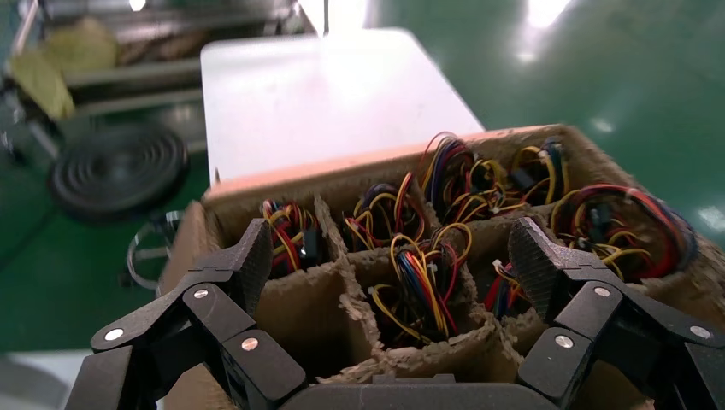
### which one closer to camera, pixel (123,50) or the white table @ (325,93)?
white table @ (325,93)

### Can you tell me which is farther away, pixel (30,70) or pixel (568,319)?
pixel (30,70)

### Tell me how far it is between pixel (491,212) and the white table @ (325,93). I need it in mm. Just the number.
555

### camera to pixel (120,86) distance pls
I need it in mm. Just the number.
1311

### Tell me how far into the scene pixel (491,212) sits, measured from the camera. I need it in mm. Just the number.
342

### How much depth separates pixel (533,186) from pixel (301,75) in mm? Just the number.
488

